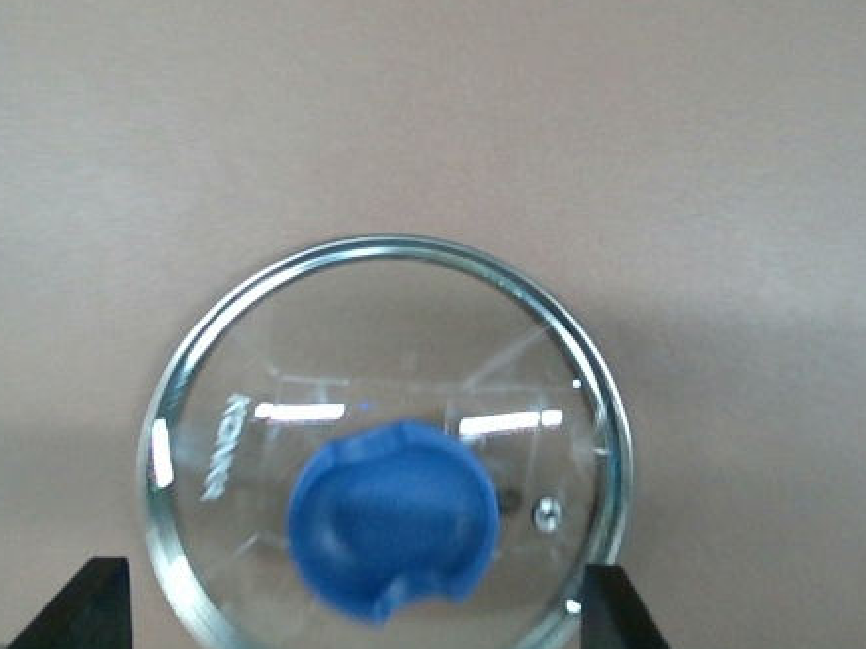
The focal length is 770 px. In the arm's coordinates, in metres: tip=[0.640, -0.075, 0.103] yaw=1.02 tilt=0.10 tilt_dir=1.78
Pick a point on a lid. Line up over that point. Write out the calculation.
Lid: at (388, 458)
Where the gripper would land: (356, 528)
Error right in the picture ≈ 0.010 m
Error up in the picture ≈ 0.020 m
Picture right, in the arm's axes = (cos(yaw), sin(yaw)) = (cos(1.02), sin(1.02)) = (0.523, 0.852)
Picture up, in the arm's axes = (-sin(yaw), cos(yaw)) = (-0.852, 0.523)
Move = error right × picture right + error up × picture up = 0.010 × (0.523, 0.852) + 0.020 × (-0.852, 0.523) = (-0.012, 0.019) m
Target = tip + move = (0.640, -0.075) + (-0.012, 0.019) = (0.628, -0.056) m
Length of the move = √((-0.012)² + 0.019²) = 0.022 m
Lined up to begin with (within 0.02 m)? 0.022 ≥ 0.02, so no
